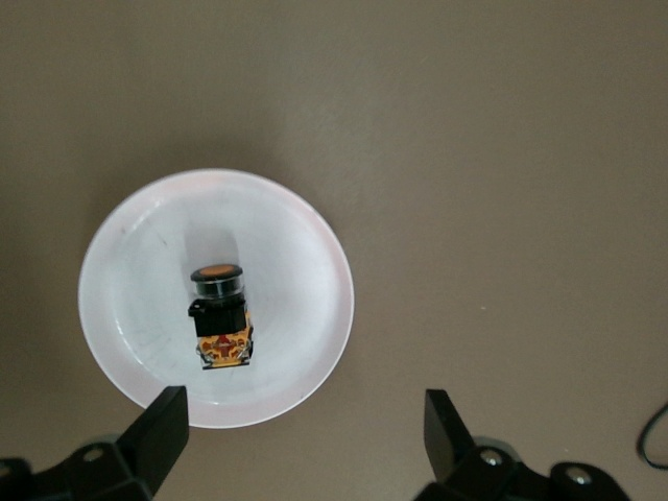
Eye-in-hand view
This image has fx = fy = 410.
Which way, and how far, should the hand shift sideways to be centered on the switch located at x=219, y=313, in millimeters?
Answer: 65 mm to the left
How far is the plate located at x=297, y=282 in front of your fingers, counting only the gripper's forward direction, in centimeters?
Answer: 14 cm
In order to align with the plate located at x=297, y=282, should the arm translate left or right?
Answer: Left
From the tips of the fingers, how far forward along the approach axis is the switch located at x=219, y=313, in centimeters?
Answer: 11 cm
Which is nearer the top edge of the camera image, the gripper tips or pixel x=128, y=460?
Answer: The gripper tips
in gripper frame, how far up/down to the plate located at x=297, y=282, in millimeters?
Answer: 22 mm up
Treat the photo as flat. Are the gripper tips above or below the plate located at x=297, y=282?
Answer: Below
